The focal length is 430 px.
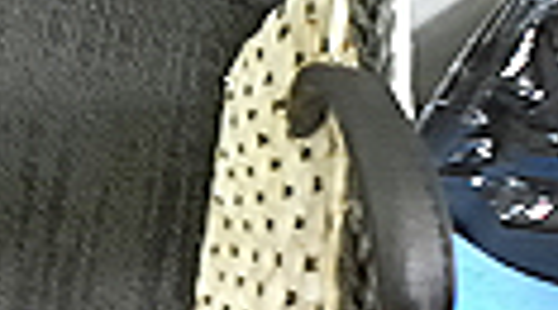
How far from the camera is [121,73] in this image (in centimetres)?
27.8

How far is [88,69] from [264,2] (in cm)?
13.8

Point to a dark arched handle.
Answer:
[393,202]

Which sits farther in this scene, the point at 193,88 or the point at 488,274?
the point at 193,88

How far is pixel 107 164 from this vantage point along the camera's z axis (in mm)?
266

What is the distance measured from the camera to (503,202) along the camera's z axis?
0.711 ft

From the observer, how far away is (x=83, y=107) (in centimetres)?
26.6

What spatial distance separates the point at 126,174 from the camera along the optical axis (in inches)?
10.61

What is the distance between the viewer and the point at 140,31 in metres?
0.29

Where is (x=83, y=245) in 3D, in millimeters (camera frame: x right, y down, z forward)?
(-116, 54, 253)

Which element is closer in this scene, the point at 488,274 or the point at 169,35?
the point at 488,274

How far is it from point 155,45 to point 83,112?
2.55 inches

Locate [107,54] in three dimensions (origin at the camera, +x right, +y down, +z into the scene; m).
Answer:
(-0.110, -0.064, 0.277)

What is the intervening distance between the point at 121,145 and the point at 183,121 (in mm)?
43

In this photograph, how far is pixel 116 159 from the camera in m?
0.27

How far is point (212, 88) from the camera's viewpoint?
30.1 cm
